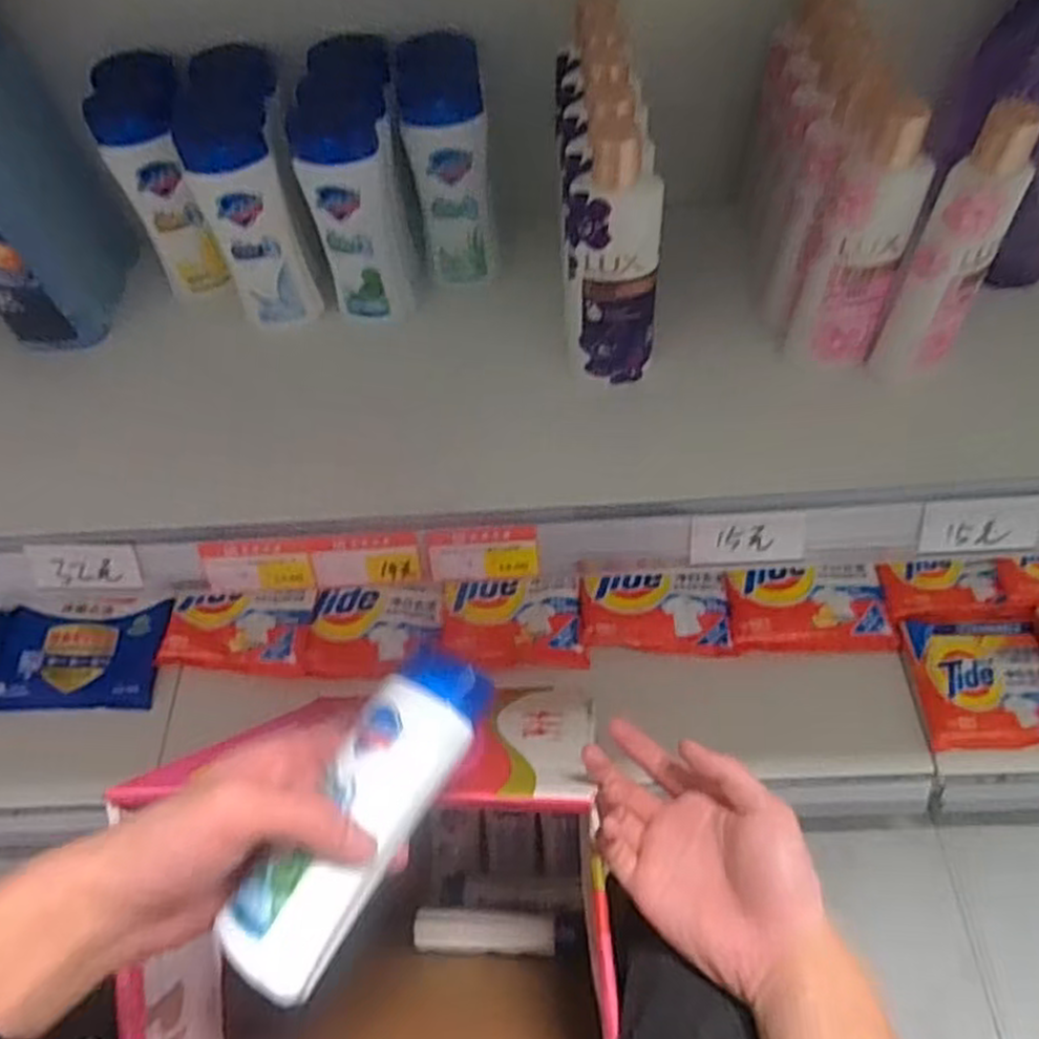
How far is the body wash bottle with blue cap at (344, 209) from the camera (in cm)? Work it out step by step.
Endpoints: (327, 100), (365, 320)
Physical span ~ 15.5 cm
Apparent span = sqrt((365 - 327)**2 + (320 - 100)**2) = 223 px
Focal length ~ 790 px
Distance from the camera = focal length * physical span / apparent span = 790 * 15.5 / 223 = 54.9 cm
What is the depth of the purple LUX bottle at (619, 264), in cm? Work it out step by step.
Endpoints: (589, 172), (589, 376)
Physical span ~ 12.5 cm
Apparent span = 376 - 172 = 204 px
Distance from the camera = focal length * physical span / apparent span = 790 * 12.5 / 204 = 48.4 cm
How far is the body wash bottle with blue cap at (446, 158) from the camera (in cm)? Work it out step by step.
Endpoints: (430, 31), (464, 283)
Physical span ~ 17.6 cm
Apparent span = sqrt((464 - 430)**2 + (283 - 31)**2) = 254 px
Distance from the camera = focal length * physical span / apparent span = 790 * 17.6 / 254 = 54.7 cm
